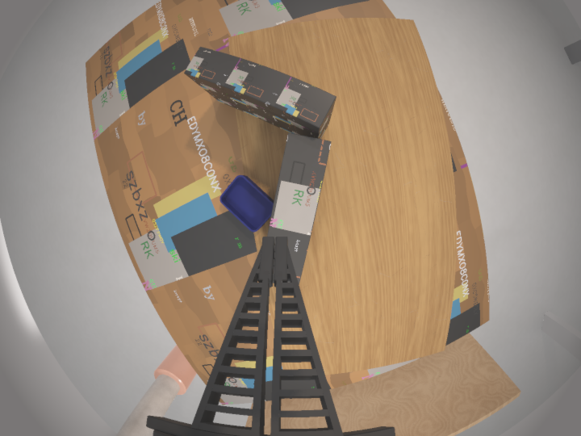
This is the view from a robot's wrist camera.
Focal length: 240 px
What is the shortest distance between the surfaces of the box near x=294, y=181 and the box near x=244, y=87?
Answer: Approximately 0.7 centimeters
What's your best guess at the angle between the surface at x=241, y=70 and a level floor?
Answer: Approximately 0°
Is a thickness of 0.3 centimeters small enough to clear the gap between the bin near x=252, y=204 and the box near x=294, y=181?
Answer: Yes
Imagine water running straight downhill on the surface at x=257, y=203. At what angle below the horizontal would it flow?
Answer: Approximately 0°
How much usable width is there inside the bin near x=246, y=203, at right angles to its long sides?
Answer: Approximately 4.8 centimeters
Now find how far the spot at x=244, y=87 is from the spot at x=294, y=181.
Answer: Approximately 11.4 centimeters
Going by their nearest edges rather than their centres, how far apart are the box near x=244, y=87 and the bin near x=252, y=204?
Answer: Approximately 8.7 centimeters
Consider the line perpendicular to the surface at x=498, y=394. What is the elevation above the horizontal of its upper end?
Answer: Approximately 0°
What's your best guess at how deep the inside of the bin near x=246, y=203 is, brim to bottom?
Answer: Approximately 1.9 centimeters
